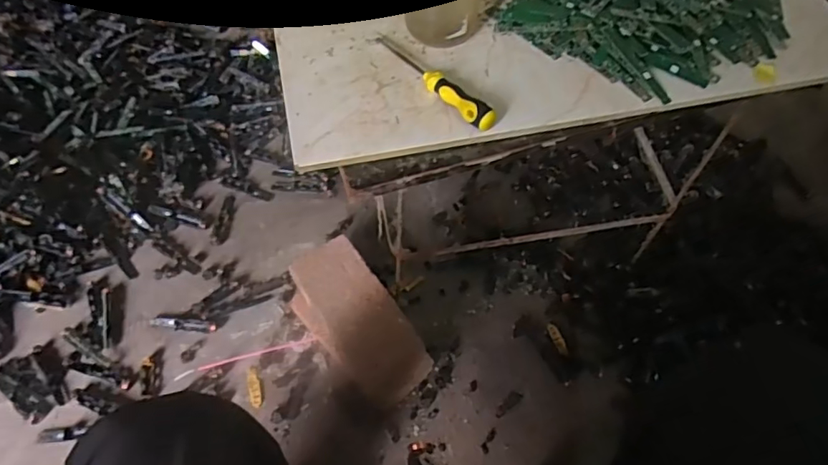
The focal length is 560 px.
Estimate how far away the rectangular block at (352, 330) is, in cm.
82.7
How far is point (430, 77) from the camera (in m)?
0.516
